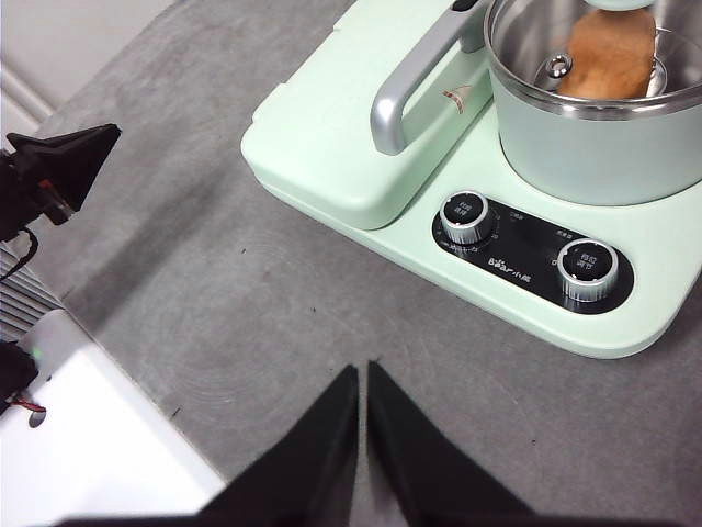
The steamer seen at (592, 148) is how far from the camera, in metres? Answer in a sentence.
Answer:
From the lens, the steamer seen at (592, 148) is about 0.283 metres away.
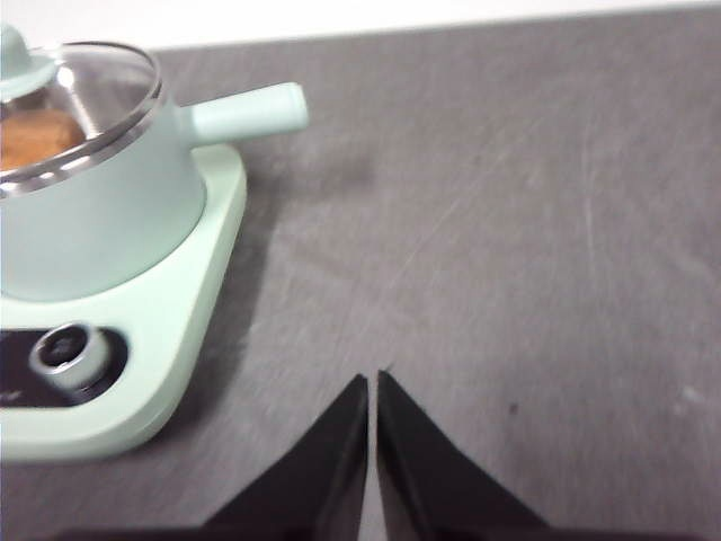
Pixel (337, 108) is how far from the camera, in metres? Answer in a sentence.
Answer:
From the lens, pixel (337, 108) is about 0.552 metres away.
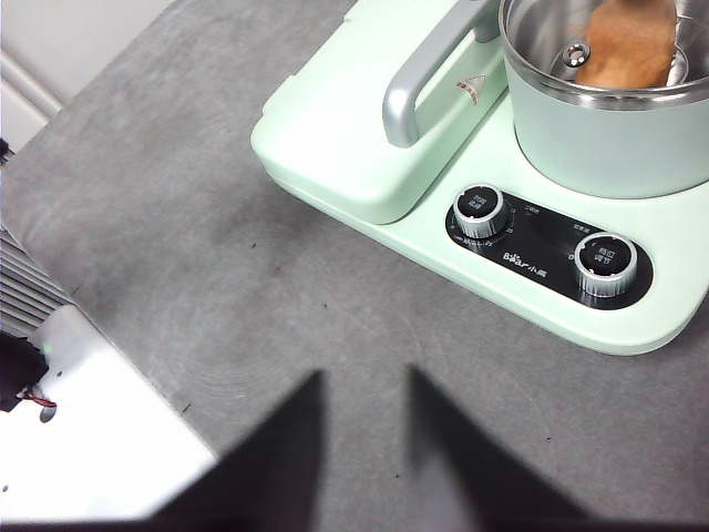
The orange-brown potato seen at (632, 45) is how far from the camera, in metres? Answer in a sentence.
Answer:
From the lens, the orange-brown potato seen at (632, 45) is about 0.273 metres away.
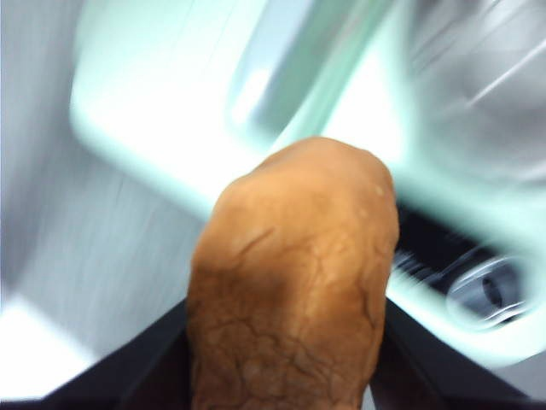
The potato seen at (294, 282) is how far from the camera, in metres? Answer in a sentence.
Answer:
From the lens, the potato seen at (294, 282) is about 0.083 metres away.
